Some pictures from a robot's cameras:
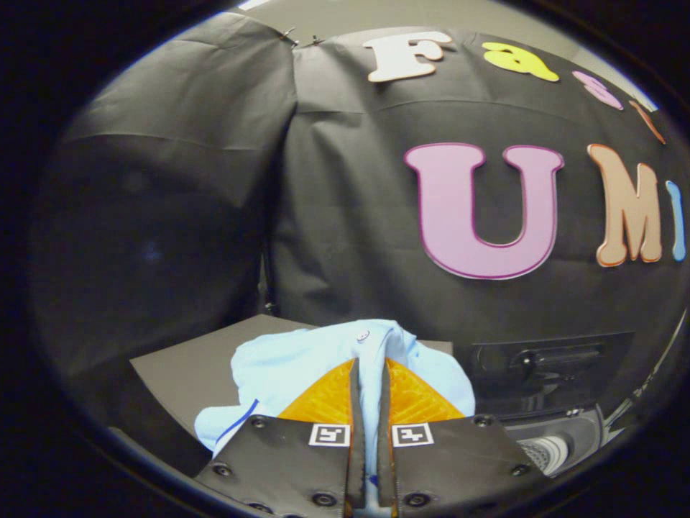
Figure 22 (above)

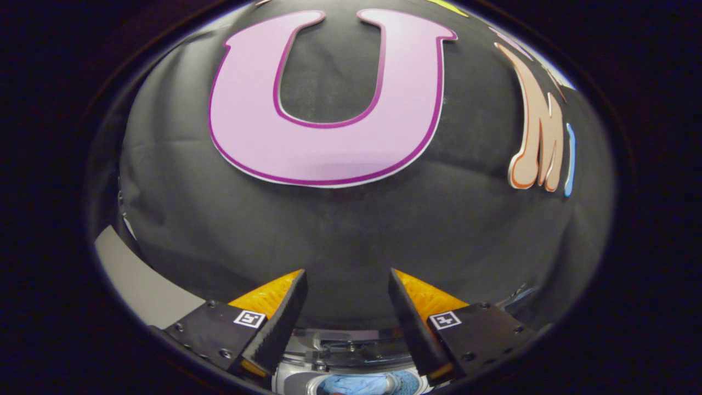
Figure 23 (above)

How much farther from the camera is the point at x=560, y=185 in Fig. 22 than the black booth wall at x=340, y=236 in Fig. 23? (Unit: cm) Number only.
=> 6.7
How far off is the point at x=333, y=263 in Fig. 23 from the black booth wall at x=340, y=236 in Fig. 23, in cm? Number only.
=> 4.9
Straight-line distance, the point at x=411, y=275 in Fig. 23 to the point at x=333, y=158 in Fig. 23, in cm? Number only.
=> 21.1
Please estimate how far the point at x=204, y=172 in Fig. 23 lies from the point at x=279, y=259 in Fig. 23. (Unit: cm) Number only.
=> 16.2
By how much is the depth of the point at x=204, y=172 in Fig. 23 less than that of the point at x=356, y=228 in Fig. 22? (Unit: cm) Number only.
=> 28.9
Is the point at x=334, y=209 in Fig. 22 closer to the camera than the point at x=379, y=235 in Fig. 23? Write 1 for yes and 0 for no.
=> 0
